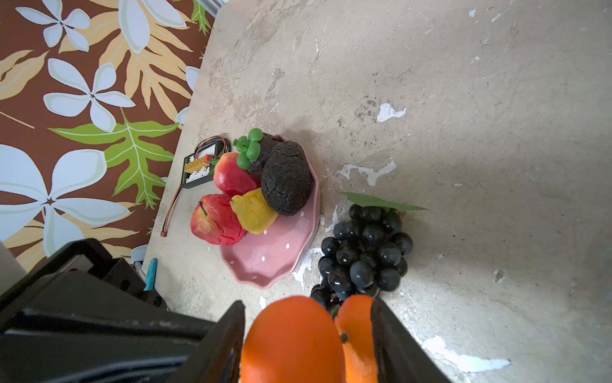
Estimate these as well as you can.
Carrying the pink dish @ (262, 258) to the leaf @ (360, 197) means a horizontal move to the right in the frame.
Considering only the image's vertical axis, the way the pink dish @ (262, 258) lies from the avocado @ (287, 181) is down.
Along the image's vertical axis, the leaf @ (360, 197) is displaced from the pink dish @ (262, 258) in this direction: up.
